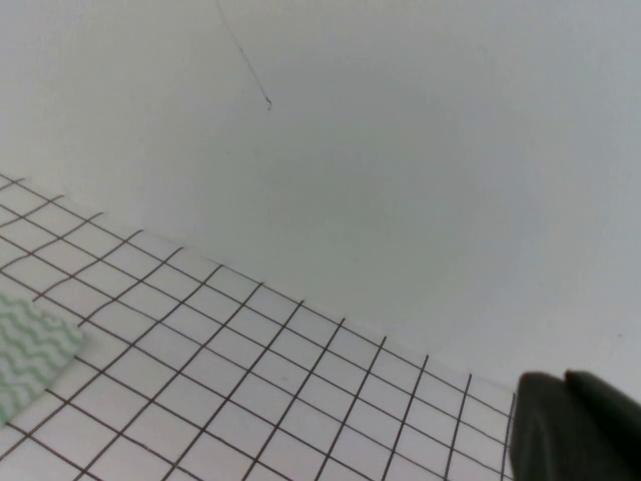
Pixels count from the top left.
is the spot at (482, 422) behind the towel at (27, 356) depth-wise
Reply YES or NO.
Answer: YES
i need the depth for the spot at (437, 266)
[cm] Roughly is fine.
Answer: Its depth is about 55 cm.
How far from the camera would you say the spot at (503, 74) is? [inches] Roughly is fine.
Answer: The depth is 17 in.
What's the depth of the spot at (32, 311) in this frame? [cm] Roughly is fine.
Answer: It's about 52 cm away.
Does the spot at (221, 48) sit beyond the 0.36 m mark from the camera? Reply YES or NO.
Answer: YES
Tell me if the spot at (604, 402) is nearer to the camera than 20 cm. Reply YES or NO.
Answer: YES
